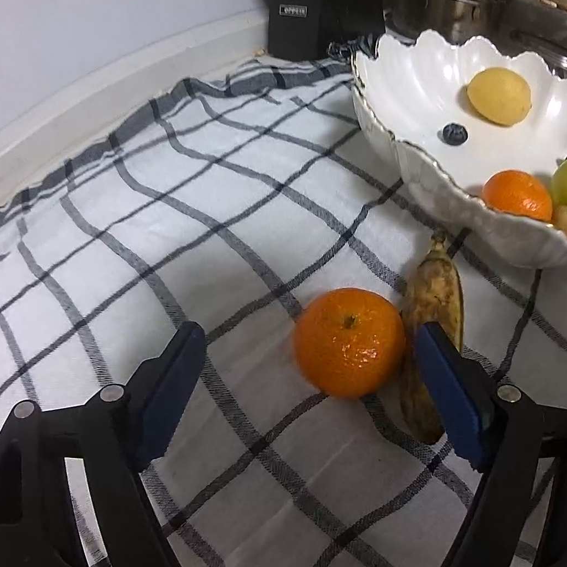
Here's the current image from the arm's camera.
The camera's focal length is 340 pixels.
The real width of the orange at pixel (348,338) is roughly 4.5 cm.
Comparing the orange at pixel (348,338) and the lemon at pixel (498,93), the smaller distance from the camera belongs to the orange.
